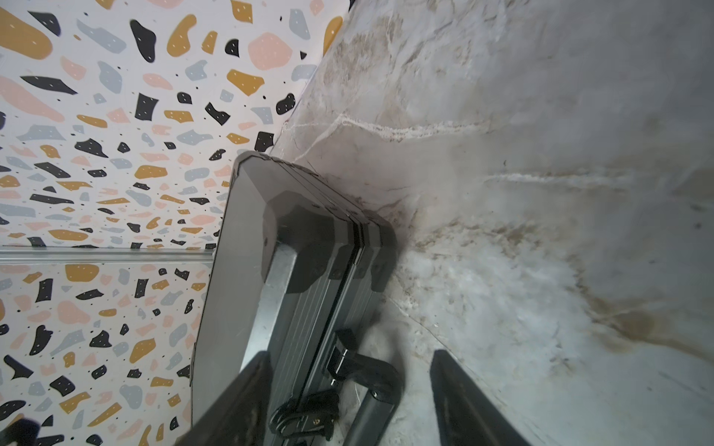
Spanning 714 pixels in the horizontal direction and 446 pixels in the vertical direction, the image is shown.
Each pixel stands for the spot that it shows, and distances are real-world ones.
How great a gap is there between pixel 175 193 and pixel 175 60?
0.325 m

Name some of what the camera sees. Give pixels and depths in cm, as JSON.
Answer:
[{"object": "black latch", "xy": [305, 416], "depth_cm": 20.1}, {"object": "handle", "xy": [370, 386], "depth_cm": 19.0}]

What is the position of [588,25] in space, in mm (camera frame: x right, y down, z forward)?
(129, -100, 136)

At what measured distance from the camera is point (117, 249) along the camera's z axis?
0.726 metres

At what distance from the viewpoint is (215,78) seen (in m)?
0.399

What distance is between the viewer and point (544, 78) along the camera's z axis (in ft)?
0.492

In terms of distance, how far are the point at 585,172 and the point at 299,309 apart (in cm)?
18.2

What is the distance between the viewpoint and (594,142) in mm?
131

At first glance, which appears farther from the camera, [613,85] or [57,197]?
[57,197]

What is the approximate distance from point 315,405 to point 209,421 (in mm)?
173

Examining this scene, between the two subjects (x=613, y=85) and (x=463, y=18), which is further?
(x=463, y=18)

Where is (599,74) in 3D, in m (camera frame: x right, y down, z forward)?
(0.130, -0.072, 0.131)

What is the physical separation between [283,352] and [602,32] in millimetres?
258

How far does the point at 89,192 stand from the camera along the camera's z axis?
0.531 m

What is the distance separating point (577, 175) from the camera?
135 mm

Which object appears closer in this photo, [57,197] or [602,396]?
[602,396]

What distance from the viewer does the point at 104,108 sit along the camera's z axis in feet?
1.310

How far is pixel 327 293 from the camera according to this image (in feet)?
0.579
